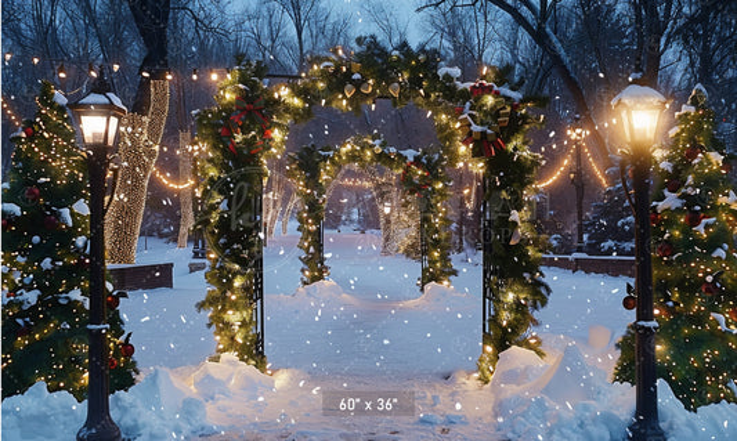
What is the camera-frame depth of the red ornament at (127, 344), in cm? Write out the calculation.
Edge pixels: (127, 333), (131, 357)
True span parallel to the image plane ≈ 27.3 cm
Span in pixels = sqrt((131 - 127)^2 + (357 - 333)^2) = 24 px
Focal length ≈ 510 px
Depth = focal length * true span / span in pixels = 510 * 27.3 / 24 = 580.1 cm
